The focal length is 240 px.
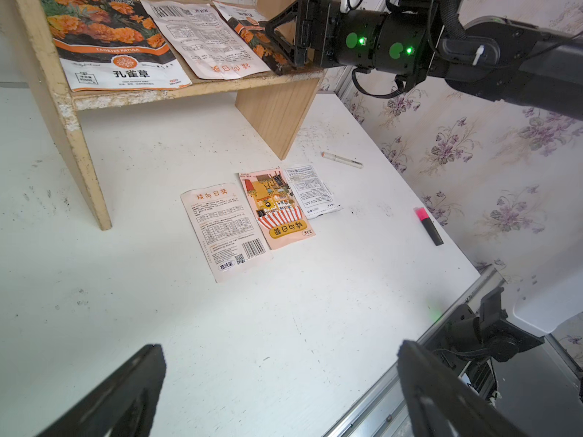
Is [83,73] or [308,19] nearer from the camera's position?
[83,73]

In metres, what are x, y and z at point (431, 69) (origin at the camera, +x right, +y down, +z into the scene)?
(0.154, -0.154, 0.274)

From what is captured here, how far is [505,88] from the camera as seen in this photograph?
0.824 ft

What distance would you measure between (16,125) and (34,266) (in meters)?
0.250

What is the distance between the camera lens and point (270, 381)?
0.353m

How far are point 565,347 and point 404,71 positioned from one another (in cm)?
81.5

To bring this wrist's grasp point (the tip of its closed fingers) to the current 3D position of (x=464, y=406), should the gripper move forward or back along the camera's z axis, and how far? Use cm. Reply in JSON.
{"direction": "back", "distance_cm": 2.8}

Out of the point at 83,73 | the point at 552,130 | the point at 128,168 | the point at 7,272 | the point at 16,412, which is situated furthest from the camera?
the point at 552,130

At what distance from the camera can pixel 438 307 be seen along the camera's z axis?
0.559 metres

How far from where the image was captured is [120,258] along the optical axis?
0.352 m

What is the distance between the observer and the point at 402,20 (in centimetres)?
26.9

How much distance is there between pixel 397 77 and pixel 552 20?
561 mm

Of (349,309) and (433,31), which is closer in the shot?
(433,31)

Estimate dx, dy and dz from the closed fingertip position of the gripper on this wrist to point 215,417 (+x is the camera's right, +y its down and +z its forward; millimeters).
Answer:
(-93, 186, 213)

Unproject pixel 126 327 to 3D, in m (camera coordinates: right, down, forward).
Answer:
(-0.218, 0.134, 0.316)

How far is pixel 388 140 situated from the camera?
0.878 meters

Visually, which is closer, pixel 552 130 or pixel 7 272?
pixel 7 272

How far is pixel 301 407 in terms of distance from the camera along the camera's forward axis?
353mm

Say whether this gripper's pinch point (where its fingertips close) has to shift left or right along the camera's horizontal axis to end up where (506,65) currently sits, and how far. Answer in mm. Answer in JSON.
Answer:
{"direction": "right", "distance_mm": 210}

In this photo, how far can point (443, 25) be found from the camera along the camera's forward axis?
0.249m

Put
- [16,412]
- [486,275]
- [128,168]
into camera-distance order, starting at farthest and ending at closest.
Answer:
[486,275] → [128,168] → [16,412]

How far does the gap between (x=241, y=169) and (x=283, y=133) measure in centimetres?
12.4

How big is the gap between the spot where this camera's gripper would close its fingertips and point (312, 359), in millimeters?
339

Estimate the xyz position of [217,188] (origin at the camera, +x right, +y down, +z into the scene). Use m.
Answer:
(-0.148, -0.057, 0.483)

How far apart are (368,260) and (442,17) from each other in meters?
0.406

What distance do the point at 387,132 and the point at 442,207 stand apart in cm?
29.8

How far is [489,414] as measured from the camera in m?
0.064
